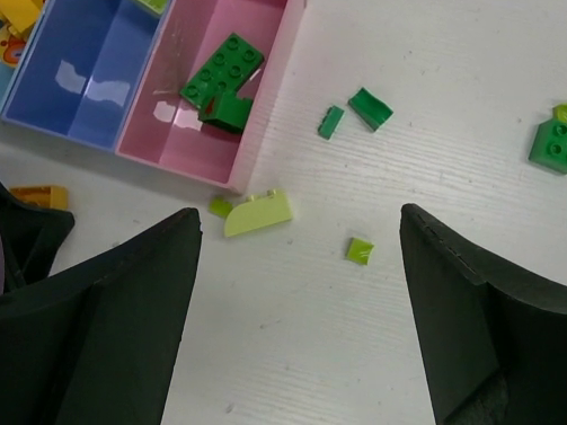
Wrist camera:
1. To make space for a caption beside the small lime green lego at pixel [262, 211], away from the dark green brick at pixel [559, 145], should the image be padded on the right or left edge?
Left.
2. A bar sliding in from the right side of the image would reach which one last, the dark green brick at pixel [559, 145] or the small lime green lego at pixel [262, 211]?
The small lime green lego.
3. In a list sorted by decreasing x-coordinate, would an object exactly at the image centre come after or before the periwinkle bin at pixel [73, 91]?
Before.
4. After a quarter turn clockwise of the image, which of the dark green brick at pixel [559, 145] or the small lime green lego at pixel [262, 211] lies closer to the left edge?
The small lime green lego.
